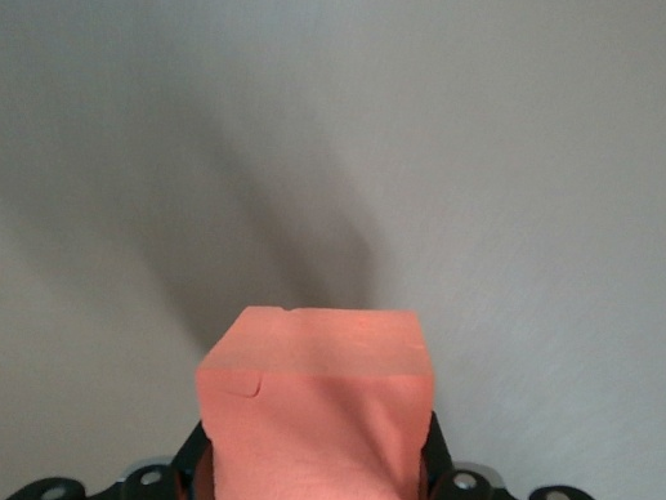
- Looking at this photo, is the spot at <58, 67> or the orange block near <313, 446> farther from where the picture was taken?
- The spot at <58, 67> sits farther back.
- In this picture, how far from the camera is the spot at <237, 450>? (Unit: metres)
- I'd estimate 0.131m.
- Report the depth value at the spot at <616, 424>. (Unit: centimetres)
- 21.6cm.
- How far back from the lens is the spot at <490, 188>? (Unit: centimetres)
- Somewhere near 20.4cm.
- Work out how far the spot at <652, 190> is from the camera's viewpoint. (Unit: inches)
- The camera is 7.9in from the spot at <652, 190>.
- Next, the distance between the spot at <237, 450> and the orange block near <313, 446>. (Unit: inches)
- About 0.8in apart.
